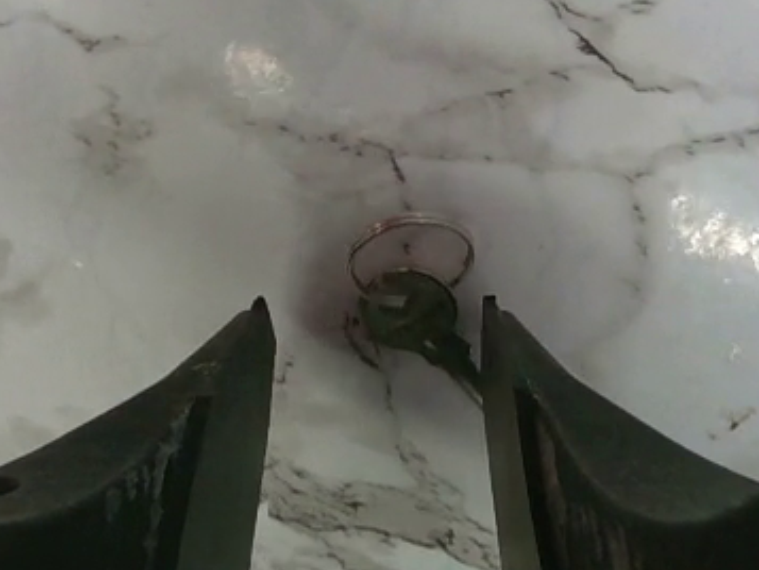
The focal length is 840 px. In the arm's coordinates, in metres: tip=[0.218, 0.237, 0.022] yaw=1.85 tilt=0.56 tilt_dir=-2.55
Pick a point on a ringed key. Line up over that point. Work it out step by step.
Ringed key: pixel (409, 303)
Going straight down, the gripper lands at: (386, 311)
Gap right in the picture ≈ 0.005 m
Gap up in the picture ≈ 0.002 m
Picture right, in the arm's axes = (cos(yaw), sin(yaw)) = (cos(1.85), sin(1.85)) = (-0.276, 0.961)
Picture up, in the arm's axes = (-sin(yaw), cos(yaw)) = (-0.961, -0.276)
Move = gap right × picture right + gap up × picture up = 0.005 × (-0.276, 0.961) + 0.002 × (-0.961, -0.276) = (-0.003, 0.004) m
Target = tip + move = (0.218, 0.237) + (-0.003, 0.004) = (0.215, 0.241) m
Distance to move = √((-0.003)² + 0.004²) = 0.005 m
Lined up already (within 0.02 m)? 0.005 < 0.02, so yes
